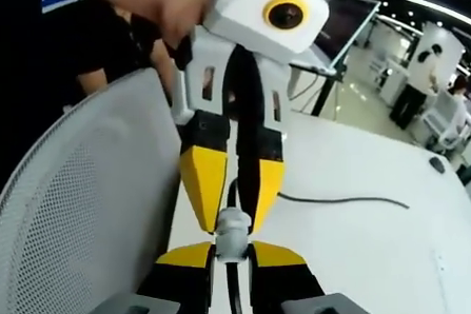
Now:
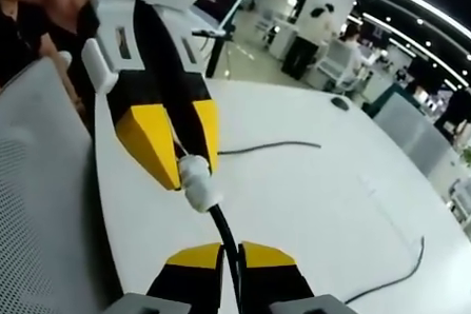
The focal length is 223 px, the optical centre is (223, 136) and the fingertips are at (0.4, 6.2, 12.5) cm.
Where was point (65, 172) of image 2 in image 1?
[151, 171]
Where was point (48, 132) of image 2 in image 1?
[142, 134]
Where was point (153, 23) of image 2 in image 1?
[247, 70]
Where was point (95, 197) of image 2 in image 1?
[172, 200]
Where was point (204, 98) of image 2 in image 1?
[274, 158]
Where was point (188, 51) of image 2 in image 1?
[275, 105]
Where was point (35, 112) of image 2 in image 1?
[131, 114]
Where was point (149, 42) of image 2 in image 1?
[236, 88]
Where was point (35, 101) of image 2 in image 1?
[133, 105]
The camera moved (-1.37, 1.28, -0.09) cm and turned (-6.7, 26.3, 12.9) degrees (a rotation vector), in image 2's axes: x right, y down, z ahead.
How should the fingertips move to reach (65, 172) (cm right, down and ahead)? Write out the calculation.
Same point in image 1: (151, 171)
Lens distortion: too large to triangulate
Depth ≈ 24.2 cm
Right of the camera ≈ -21.1 cm
Down from the camera ≈ 4.8 cm
Offset = (right, down, depth) - fingertips = (-21.1, 4.8, 24.2) - (0.4, 6.2, 12.5) = (-21.5, -1.4, 11.7) cm
Is that point where the fingertips would close? no
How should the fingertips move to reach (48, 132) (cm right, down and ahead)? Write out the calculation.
Same point in image 1: (142, 134)
Lens distortion: too large to triangulate
Depth ≈ 22.3 cm
Right of the camera ≈ -22.4 cm
Down from the camera ≈ -0.5 cm
Offset = (right, down, depth) - fingertips = (-22.4, -0.5, 22.3) - (0.4, 6.2, 12.5) = (-22.8, -6.7, 9.8) cm
Is that point where the fingertips would close? no
